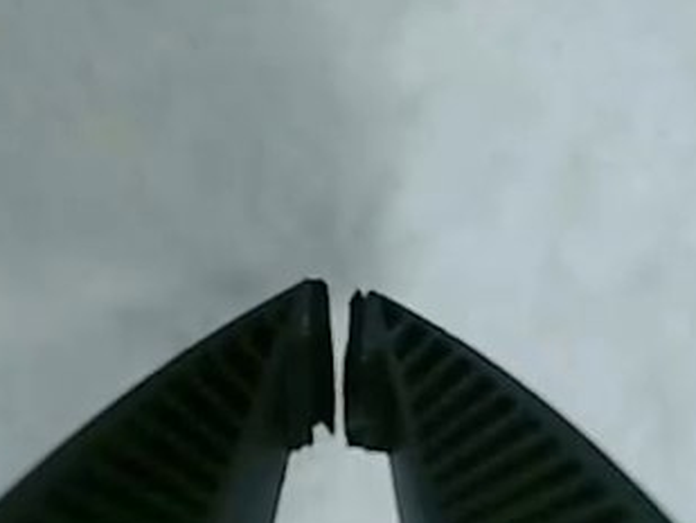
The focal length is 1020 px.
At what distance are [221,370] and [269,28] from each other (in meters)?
0.040

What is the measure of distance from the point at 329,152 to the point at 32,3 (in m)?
0.038

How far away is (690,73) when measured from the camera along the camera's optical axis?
12.1 cm

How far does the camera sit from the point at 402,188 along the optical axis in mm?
124

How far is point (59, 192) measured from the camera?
0.122m

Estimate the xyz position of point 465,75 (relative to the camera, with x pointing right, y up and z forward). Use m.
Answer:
(0.014, 0.022, 0.120)

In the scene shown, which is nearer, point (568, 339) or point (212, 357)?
point (212, 357)

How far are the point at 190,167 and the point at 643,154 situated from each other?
0.055m

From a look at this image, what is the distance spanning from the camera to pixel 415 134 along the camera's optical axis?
0.400 feet

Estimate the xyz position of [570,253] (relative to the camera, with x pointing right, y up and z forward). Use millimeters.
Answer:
(28, 1, 128)

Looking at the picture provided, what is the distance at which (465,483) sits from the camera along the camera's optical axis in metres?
0.094

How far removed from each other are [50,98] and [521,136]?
5.6 centimetres

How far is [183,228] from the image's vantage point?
0.408 ft

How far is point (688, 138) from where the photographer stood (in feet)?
0.405

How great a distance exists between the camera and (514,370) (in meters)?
0.132

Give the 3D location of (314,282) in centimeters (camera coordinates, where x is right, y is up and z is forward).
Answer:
(-0.4, -0.3, 12.2)

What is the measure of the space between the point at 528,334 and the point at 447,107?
31 millimetres

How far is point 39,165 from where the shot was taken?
121 mm
